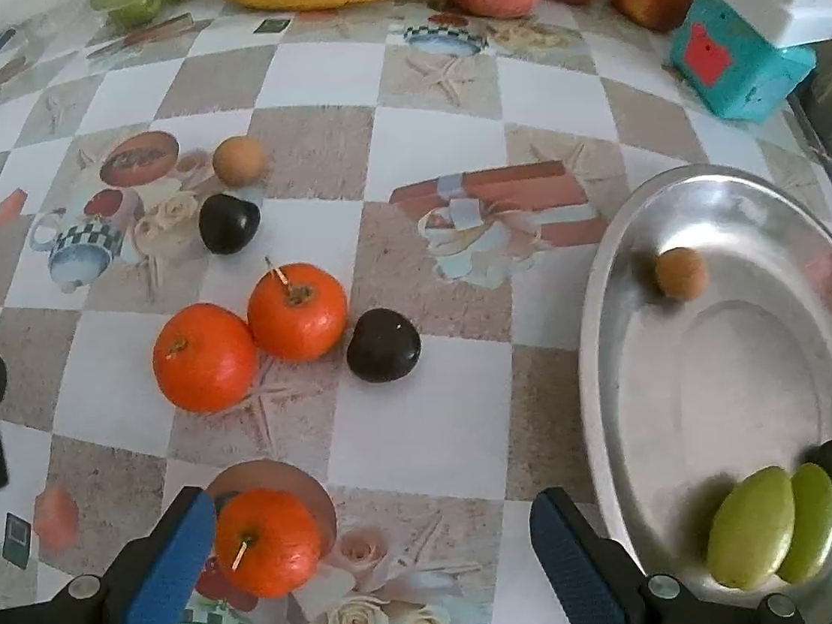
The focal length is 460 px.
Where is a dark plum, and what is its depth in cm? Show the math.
Pixel: (384, 346)
Opposite edges: (373, 383), (396, 312)
Size in pixels = √((396 − 373)² + (383 − 312)²) = 75 px
Real size ≈ 2.7 cm
Depth = focal length × real size / size in pixels = 460 × 2.7 / 75 = 16.6 cm
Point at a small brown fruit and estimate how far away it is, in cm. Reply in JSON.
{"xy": [239, 160], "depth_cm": 19.1}
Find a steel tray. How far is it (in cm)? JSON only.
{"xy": [613, 320], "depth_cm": 16.9}
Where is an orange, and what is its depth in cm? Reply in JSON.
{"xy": [267, 541], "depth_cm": 13.8}
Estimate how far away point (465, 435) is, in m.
0.172
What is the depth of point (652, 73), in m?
0.226
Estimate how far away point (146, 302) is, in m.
0.195
